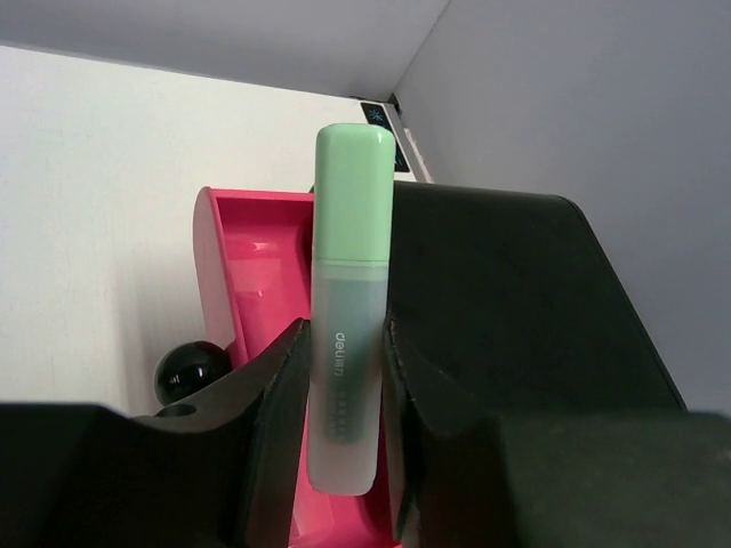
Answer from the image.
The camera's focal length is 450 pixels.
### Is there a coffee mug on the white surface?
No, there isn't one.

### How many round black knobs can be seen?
One

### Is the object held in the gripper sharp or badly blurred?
It is fairly sharp, with its edges clearly visible.

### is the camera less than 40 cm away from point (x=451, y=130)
No

